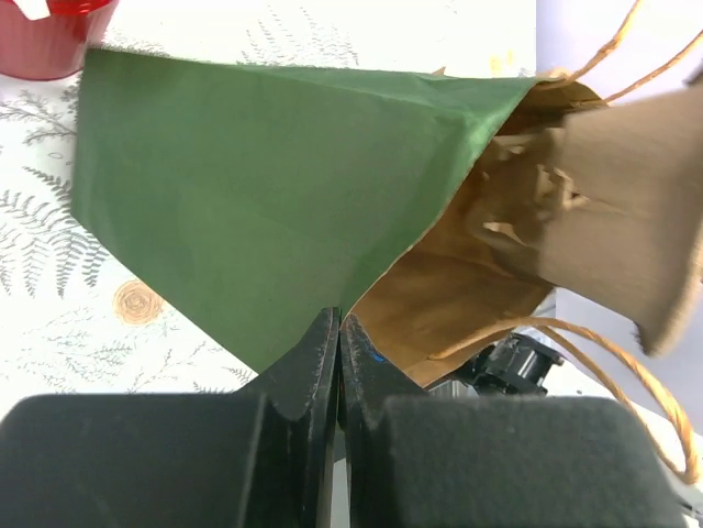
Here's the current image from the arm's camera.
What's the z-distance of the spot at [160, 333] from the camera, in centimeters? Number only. 38.1
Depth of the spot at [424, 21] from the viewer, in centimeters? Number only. 53.1
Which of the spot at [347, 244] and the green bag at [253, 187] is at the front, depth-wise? spot at [347, 244]
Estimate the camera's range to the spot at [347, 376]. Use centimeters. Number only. 8.8
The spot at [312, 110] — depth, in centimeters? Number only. 15.5
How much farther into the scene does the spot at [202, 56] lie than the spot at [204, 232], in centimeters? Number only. 17.6
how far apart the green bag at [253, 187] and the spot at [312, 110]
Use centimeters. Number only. 4.1
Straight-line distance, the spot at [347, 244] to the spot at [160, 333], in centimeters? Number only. 29.3
